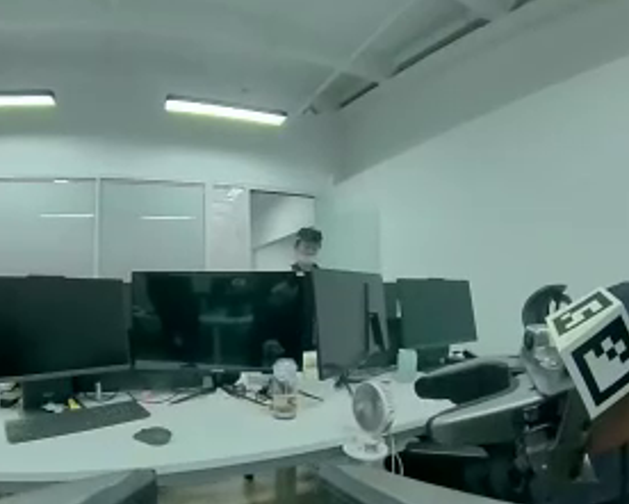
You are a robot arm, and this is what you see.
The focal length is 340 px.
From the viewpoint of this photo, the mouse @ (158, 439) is 0.71 m away.
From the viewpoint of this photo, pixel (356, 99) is 4.47 m away.
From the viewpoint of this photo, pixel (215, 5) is 2.77 m away.
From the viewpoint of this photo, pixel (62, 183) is 3.01 m away.
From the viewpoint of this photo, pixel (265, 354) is 1.18 m away.
